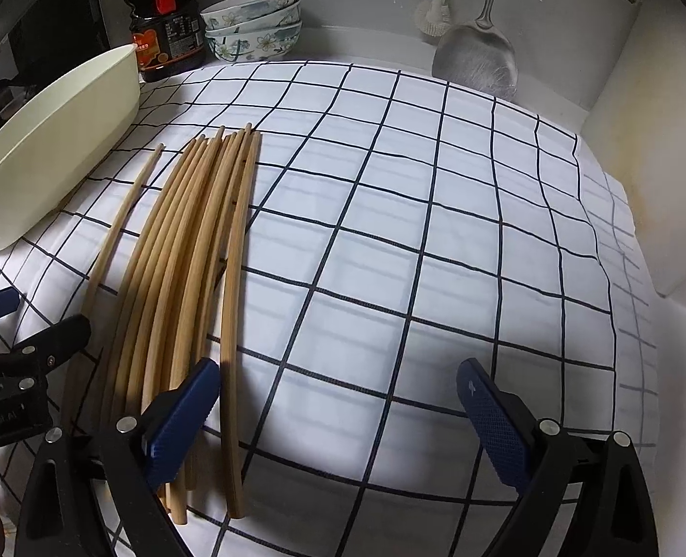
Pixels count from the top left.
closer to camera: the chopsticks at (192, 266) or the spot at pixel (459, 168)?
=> The chopsticks at (192, 266).
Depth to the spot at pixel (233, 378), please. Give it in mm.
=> 115 millimetres.
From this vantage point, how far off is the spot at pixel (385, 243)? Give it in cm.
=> 15.6 centimetres.
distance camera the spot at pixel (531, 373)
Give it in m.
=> 0.123 metres.
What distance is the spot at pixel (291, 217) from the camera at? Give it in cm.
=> 16.2 centimetres.
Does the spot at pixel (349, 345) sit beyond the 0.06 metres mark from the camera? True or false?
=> True.
